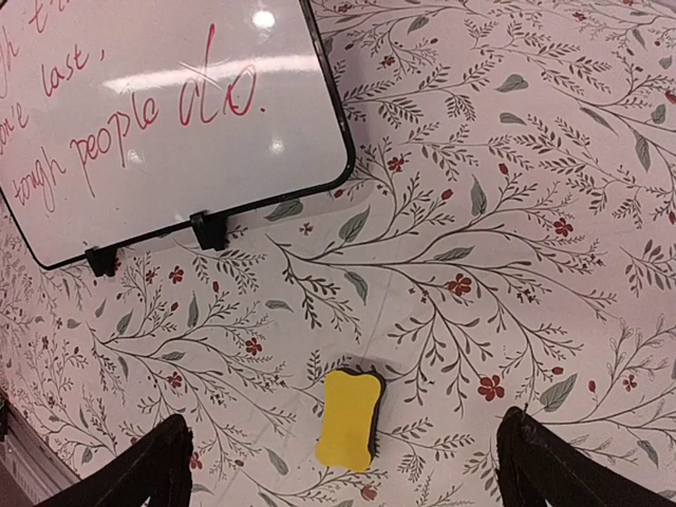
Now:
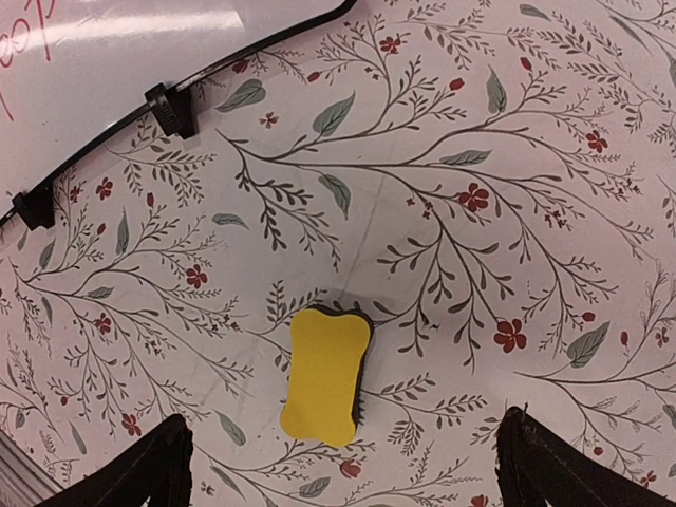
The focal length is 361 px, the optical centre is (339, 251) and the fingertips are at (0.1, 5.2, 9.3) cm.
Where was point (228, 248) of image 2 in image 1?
[278, 326]
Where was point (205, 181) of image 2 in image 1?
[259, 274]
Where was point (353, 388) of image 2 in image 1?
[369, 427]
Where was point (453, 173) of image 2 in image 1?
[444, 267]
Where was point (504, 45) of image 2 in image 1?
[485, 155]
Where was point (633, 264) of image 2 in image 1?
[597, 325]
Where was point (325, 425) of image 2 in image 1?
[349, 456]
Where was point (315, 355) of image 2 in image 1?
[342, 404]
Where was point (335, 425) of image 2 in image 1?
[356, 455]
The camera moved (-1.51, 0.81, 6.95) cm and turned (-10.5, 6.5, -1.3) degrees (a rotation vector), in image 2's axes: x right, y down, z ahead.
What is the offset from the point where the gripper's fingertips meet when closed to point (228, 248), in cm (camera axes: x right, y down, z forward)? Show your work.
In image 1: (278, 326)
Lens distortion: too large to triangulate
Estimated depth ≈ 19.9 cm
Right of the camera ≈ -6.3 cm
Down from the camera ≈ -0.2 cm
From the fingertips = (right, down, depth) − fingertips = (-6.3, -0.2, 19.9) − (0.1, 5.2, 9.3) = (-6.4, -5.4, 10.6) cm
Would the fingertips close on that exact spot? no
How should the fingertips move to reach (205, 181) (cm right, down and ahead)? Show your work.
In image 1: (259, 274)
Lens distortion: too large to triangulate
Estimated depth ≈ 20.5 cm
Right of the camera ≈ -8.1 cm
Down from the camera ≈ -4.3 cm
From the fingertips = (right, down, depth) − fingertips = (-8.1, -4.3, 20.5) − (0.1, 5.2, 9.3) = (-8.2, -9.5, 11.2) cm
Would the fingertips close on that exact spot? no
